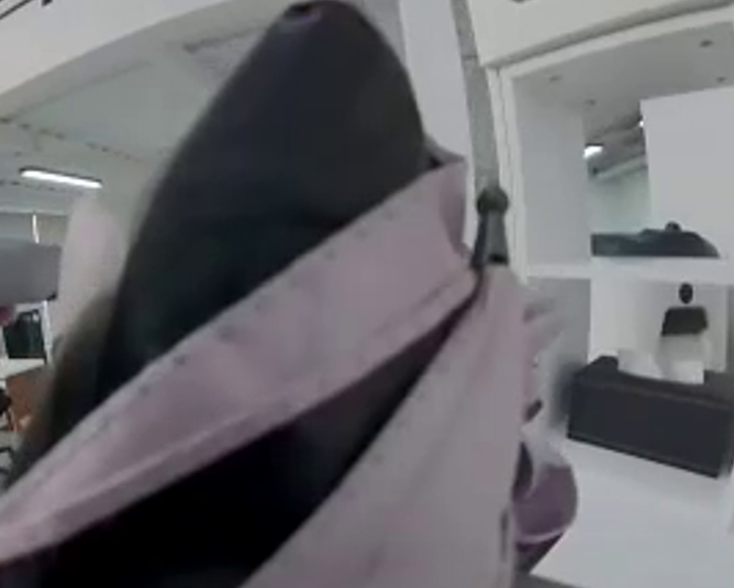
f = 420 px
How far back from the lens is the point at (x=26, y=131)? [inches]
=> around 113.2 in
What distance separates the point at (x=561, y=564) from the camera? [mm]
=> around 340 mm
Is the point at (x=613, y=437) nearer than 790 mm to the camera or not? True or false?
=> true
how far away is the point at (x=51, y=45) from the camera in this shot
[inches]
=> around 74.1 in
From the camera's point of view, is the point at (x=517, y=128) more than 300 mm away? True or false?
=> true
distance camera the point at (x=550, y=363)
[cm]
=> around 57.1 cm
